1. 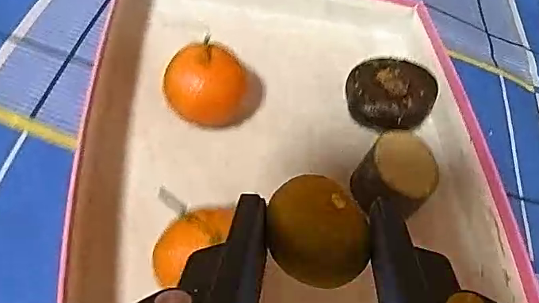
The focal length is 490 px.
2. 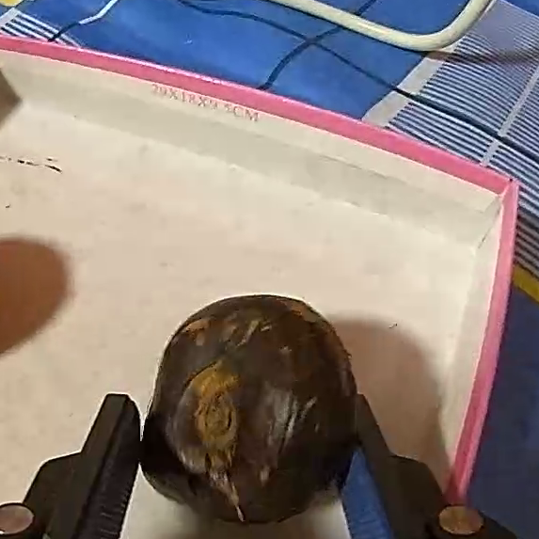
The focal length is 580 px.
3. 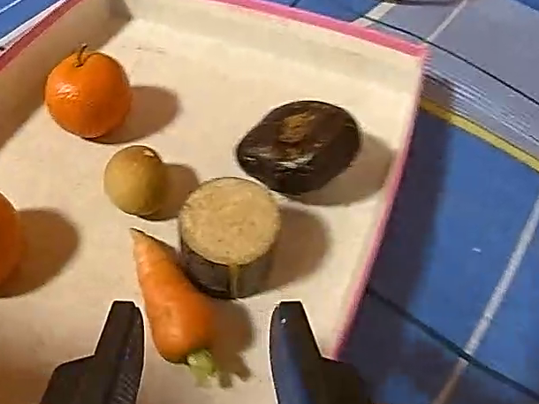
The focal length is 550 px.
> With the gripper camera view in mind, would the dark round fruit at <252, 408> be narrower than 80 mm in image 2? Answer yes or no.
yes
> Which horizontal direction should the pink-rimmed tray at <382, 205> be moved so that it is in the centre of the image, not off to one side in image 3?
left
